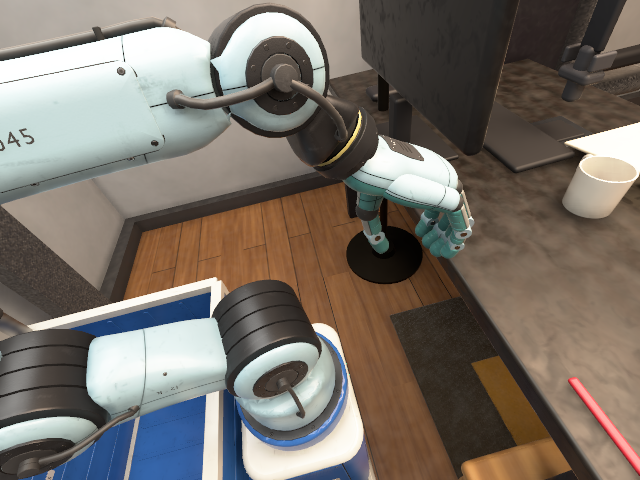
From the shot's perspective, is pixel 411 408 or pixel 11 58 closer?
pixel 11 58

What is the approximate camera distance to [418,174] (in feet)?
0.933

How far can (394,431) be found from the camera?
3.467ft

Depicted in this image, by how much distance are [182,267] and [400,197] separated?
5.551 ft

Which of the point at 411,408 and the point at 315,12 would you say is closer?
the point at 411,408

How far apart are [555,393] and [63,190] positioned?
1.970 metres

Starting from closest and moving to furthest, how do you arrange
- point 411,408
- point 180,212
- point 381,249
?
point 381,249
point 411,408
point 180,212

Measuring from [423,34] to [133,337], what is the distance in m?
0.689

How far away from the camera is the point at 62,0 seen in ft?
4.070

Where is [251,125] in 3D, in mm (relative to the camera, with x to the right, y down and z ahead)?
(-46, -77, 210)

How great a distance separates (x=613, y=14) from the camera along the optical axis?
0.614 meters

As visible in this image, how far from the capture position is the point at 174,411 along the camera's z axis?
1012 millimetres

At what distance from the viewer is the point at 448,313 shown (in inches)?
51.23

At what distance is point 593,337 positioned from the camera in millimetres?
459

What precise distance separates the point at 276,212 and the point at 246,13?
1780 mm

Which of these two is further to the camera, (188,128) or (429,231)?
(429,231)

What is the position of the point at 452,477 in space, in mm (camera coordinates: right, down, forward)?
(404, 724, 953)

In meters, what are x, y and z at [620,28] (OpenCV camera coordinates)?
(1.721, -1.211, 1.791)

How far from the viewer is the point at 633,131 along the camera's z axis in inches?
28.14

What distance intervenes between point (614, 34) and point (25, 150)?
2730mm

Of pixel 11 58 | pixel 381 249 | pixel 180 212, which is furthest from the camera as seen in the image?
pixel 180 212

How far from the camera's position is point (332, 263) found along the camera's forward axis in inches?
62.94

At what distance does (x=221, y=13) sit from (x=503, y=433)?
1940 millimetres
